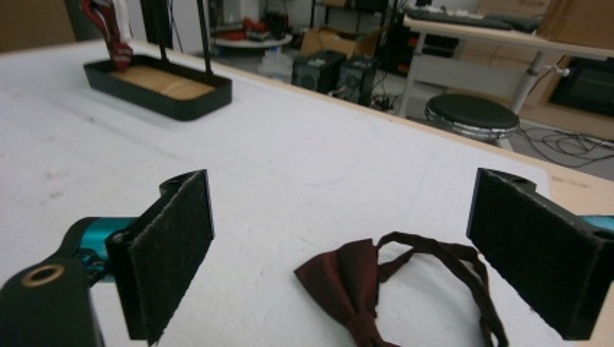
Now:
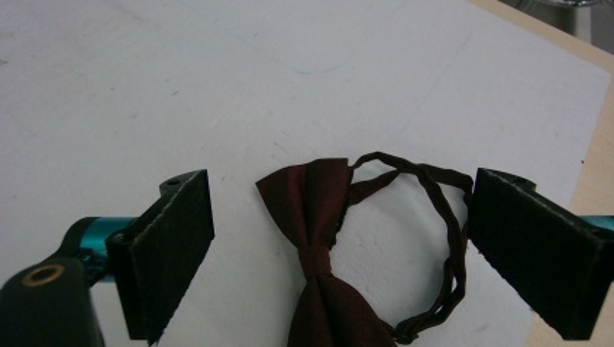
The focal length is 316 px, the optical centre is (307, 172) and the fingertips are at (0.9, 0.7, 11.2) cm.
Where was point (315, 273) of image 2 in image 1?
[370, 337]
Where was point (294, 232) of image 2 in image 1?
[340, 305]
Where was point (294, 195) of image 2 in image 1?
[332, 275]
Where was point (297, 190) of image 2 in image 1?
[333, 270]
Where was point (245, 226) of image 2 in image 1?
[290, 312]
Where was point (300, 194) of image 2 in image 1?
[336, 274]
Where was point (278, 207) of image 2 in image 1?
[319, 287]
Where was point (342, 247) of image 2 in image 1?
[383, 321]
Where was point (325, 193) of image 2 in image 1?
[359, 268]
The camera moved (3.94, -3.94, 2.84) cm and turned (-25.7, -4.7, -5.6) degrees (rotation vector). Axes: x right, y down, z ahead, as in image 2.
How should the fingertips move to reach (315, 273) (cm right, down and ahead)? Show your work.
Same point in image 1: (370, 337)
Lens distortion: small
Without the rotation = (370, 337) rotated by (25.7, 4.7, 5.6) degrees = (380, 190)
Shift in y = 190 - 273 = -83 px
Pixels from centre = 190 - 172 = 18 px
Depth = (focal length · move down - pixels from centre · move ahead) / shift = (316 · (-3.94) - 18 · 2.84) / (-83) = (-1245.04 - 51.12) / (-83) = -1296.16 / (-83) = 15.6 cm
Right of the camera = (x - centre x) · depth / focal length = (315 - 307) · 15.6 / 316 = 0.4 cm
Down from the camera = (y - centre y) · depth / focal length = (273 - 172) · 15.6 / 316 = 5.0 cm
Offset = (right, down, depth) - fingertips = (0.4, 5.0, 15.6) - (0.9, 0.7, 11.2) = (-0.5, 4.3, 4.4) cm
Would closing now pinch that exact spot? no
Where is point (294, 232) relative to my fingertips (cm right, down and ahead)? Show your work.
Same point in image 1: (340, 305)
Lens distortion: small
Without the rotation = (340, 305) rotated by (25.7, 4.7, 5.6) degrees = (358, 160)
Shift in y = 160 - 232 = -72 px
Pixels from centre = 160 - 172 = -12 px
Depth = (focal length · move down - pixels from centre · move ahead) / shift = (316 · (-3.94) - (-12) · 2.84) / (-72) = (-1245.04 - (-34.08)) / (-72) = -1210.96 / (-72) = 16.8 cm
Right of the camera = (x - centre x) · depth / focal length = (294 - 307) · 16.8 / 316 = -0.7 cm
Down from the camera = (y - centre y) · depth / focal length = (232 - 172) · 16.8 / 316 = 3.2 cm
Offset = (right, down, depth) - fingertips = (-0.7, 3.2, 16.8) - (0.9, 0.7, 11.2) = (-1.6, 2.5, 5.6) cm
Would closing now pinch that exact spot? no
